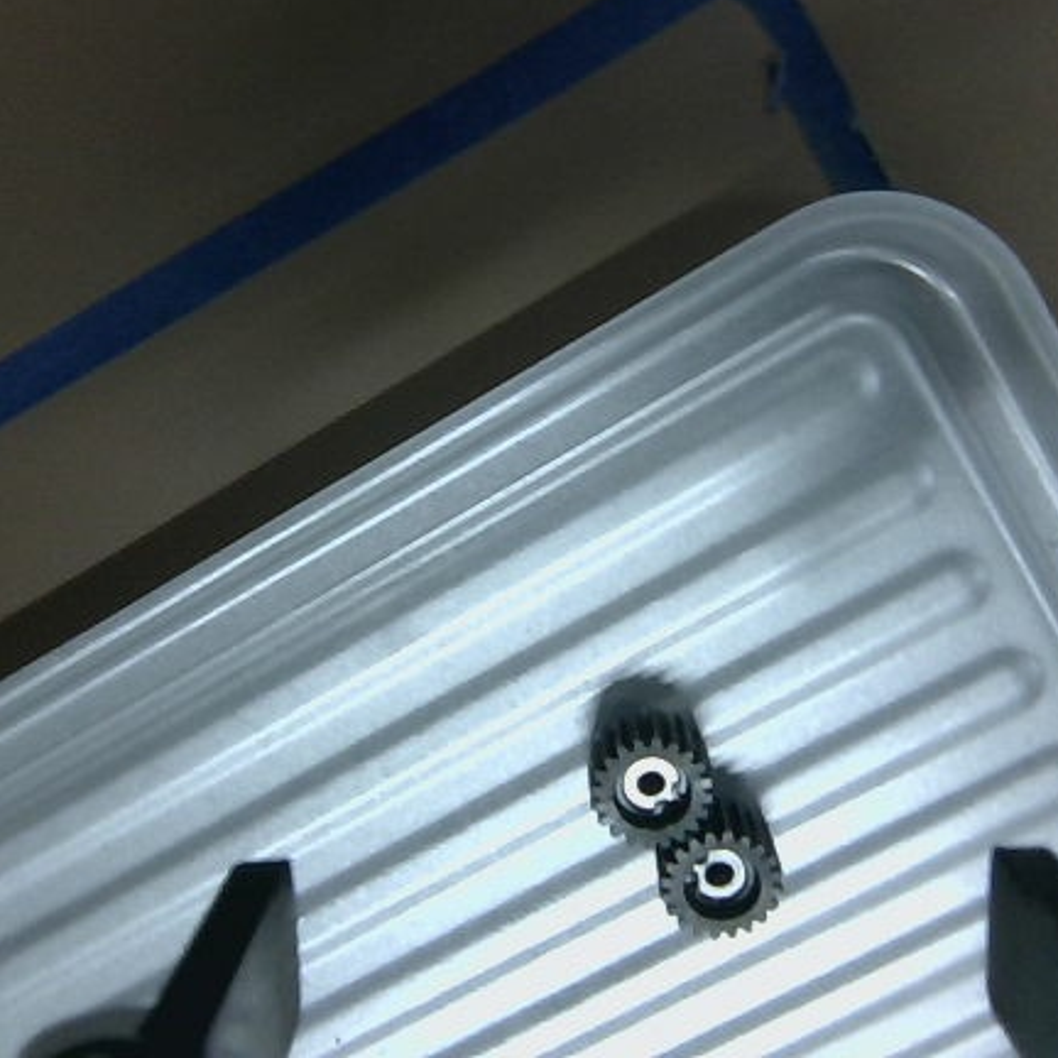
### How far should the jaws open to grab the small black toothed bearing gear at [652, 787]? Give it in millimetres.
20 mm.

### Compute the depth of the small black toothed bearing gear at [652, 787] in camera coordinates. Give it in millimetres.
200 mm.

